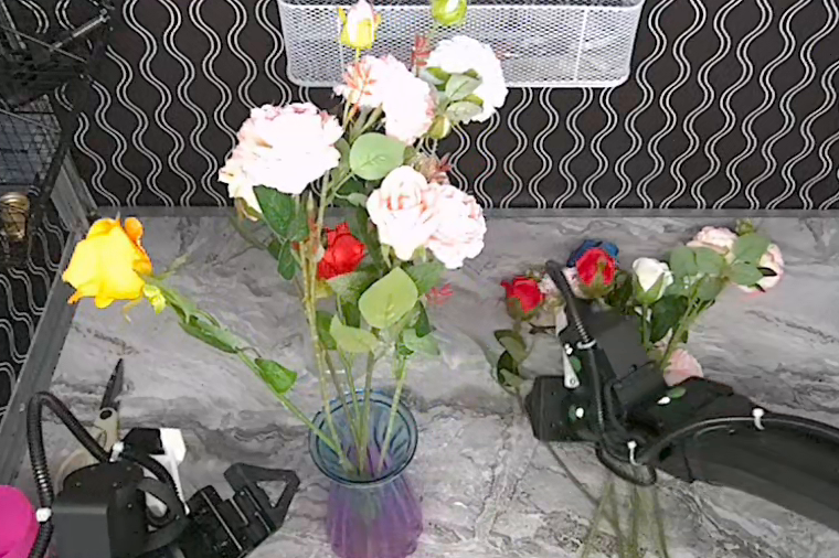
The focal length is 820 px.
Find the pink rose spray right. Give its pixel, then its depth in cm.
(742, 254), 106.6 cm
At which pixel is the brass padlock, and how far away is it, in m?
(16, 203), 0.834 m
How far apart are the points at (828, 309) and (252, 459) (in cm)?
78.1
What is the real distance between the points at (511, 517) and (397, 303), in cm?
39.1
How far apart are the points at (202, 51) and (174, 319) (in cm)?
54.3
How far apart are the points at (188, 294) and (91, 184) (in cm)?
25.1
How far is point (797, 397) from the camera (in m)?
1.028
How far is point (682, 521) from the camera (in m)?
0.925
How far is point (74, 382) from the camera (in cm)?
104.4
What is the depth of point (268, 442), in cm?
99.1
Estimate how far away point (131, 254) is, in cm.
63.4
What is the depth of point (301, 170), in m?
0.592
